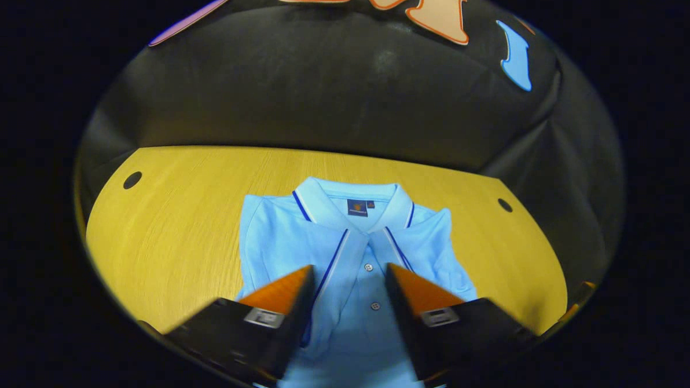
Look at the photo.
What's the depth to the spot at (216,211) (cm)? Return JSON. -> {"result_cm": 18.4}
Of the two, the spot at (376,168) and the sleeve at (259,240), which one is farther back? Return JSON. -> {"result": "spot at (376,168)"}
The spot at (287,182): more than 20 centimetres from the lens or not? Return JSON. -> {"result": true}
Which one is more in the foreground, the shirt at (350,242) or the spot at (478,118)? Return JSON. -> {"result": "shirt at (350,242)"}
